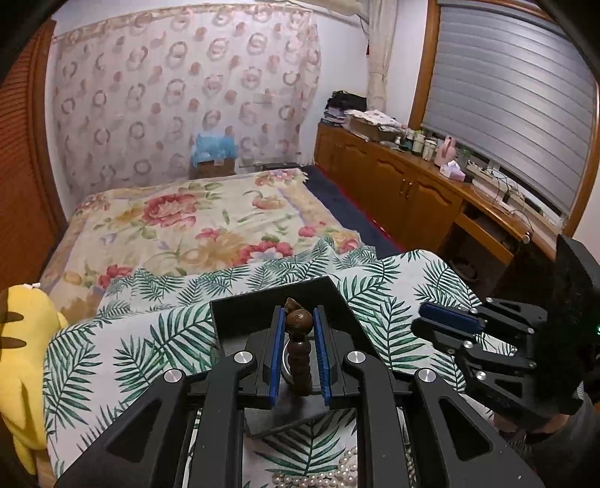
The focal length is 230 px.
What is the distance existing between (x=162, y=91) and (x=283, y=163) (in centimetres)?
127.5

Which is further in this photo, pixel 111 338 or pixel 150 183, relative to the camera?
pixel 150 183

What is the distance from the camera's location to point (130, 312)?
18.15 inches

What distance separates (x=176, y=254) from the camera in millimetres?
698

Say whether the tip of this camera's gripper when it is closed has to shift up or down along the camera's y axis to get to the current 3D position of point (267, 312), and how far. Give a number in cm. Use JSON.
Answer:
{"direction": "down", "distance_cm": 2.4}

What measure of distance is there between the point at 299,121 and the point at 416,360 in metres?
2.077

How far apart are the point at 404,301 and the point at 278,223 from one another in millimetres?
681

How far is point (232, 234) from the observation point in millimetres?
825

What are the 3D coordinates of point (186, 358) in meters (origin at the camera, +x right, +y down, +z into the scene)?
(-0.119, 0.108, 0.205)

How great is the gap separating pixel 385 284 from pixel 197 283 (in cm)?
50.7

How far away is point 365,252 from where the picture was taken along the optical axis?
0.809 m

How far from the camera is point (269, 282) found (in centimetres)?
62.5

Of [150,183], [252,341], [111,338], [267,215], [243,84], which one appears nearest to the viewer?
[252,341]

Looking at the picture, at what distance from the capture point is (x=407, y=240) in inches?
55.94

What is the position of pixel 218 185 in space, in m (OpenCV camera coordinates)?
(-0.424, -0.368, 1.115)

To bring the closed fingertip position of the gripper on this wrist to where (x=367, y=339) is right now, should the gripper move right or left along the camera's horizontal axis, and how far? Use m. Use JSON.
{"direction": "right", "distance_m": 0.062}

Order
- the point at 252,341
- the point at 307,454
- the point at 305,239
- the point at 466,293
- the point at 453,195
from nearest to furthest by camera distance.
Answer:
the point at 252,341 < the point at 307,454 < the point at 466,293 < the point at 305,239 < the point at 453,195

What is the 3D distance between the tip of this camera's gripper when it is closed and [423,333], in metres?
0.101

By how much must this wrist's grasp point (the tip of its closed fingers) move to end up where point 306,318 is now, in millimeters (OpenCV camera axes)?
(4, -3, -17)

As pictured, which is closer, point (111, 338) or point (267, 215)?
point (111, 338)

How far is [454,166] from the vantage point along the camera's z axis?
1.079m

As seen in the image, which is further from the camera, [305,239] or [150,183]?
[150,183]

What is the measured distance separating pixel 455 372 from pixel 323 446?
0.192m

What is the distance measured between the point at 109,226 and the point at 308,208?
3.021 feet

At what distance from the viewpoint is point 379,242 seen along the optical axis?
0.906 meters

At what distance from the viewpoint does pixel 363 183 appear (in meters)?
1.655

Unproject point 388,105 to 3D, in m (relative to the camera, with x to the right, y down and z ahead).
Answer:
(0.791, -1.338, 1.633)
